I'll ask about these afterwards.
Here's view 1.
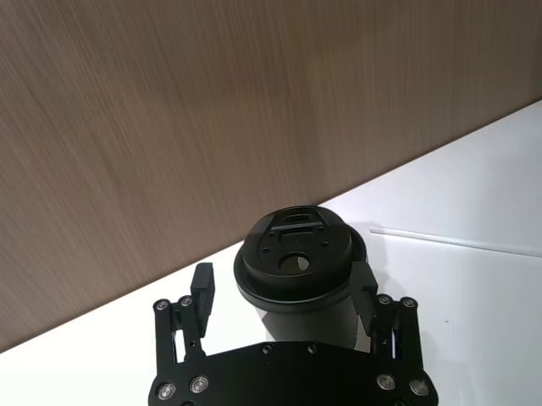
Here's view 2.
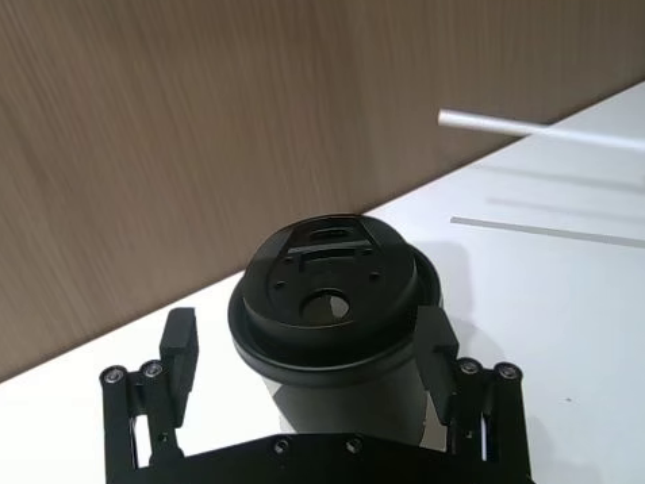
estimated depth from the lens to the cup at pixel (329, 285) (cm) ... 21.1
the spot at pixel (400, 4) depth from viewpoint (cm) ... 39.4
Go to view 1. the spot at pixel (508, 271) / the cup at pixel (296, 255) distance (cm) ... 21.4
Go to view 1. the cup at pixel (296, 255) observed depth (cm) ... 20.8
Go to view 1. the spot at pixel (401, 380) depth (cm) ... 10.8
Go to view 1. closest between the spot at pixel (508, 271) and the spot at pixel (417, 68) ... spot at pixel (508, 271)
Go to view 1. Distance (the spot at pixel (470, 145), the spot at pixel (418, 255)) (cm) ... 27.5
